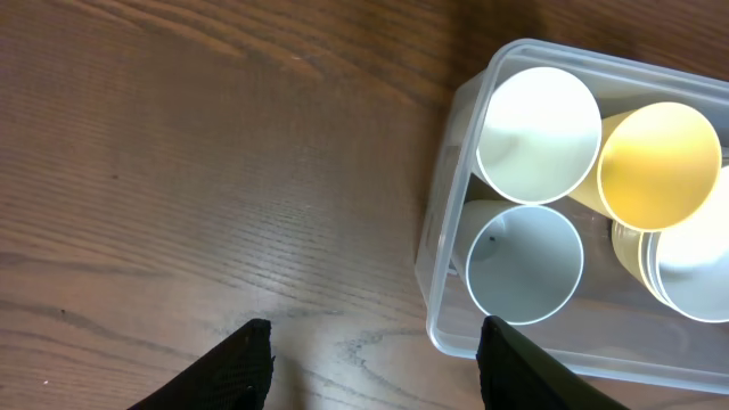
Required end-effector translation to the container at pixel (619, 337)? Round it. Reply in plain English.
Head 24 cm to the right, 19 cm down and 19 cm forward.
